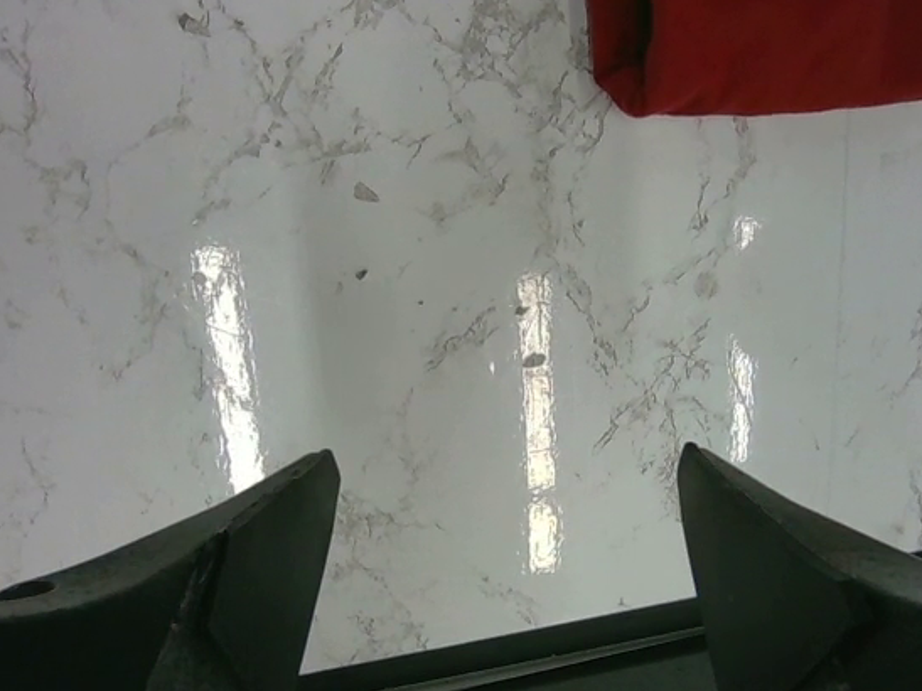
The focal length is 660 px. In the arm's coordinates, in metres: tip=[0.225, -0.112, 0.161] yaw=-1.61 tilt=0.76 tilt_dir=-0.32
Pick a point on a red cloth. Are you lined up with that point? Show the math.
Red cloth: at (683, 44)
Going straight down, the gripper lands at: (422, 375)
Error right in the image ≈ 0.106 m
Error up in the image ≈ 0.136 m
Image right, in the arm's axes = (cos(yaw), sin(yaw)) = (cos(-1.61), sin(-1.61)) = (-0.039, -0.999)
Image up, in the arm's axes = (-sin(yaw), cos(yaw)) = (0.999, -0.039)
Move = error right · image right + error up · image up = 0.106 · (-0.039, -0.999) + 0.136 · (0.999, -0.039) = (0.132, -0.111) m
Target = tip + move = (0.225, -0.112) + (0.132, -0.111) = (0.357, -0.223) m
Distance to move = √(0.132² + (-0.111)²) = 0.172 m
Lined up (within 0.02 m)? 0.172 ≥ 0.02, so no
